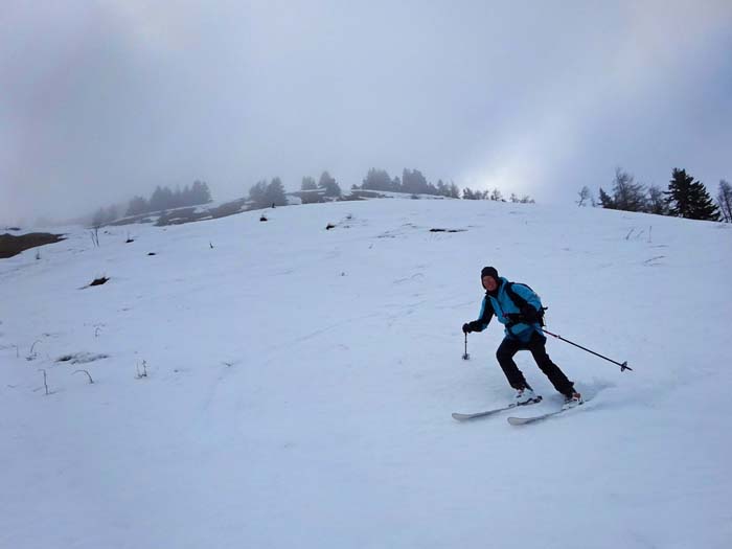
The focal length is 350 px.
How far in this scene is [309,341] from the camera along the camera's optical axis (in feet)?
27.1

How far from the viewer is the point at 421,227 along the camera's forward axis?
769 inches

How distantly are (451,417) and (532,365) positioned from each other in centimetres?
239

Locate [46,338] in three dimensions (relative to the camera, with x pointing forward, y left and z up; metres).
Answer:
(9.39, 8.46, -1.69)

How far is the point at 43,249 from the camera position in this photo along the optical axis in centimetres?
2672

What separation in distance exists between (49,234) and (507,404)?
60.2m

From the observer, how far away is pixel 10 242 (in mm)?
40219

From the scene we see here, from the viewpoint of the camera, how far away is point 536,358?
527cm

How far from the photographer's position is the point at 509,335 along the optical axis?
5.55 m

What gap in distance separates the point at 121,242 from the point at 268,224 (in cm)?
985

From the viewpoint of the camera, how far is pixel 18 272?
19156 millimetres

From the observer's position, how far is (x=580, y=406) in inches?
191

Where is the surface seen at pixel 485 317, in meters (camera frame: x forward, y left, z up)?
(6.00, -2.03, -0.73)

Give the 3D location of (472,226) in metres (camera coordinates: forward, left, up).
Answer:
(19.30, -5.78, 2.62)

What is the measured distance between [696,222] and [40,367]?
80.2 ft

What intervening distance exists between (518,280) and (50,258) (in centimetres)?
2654

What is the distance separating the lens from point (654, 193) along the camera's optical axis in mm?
61688
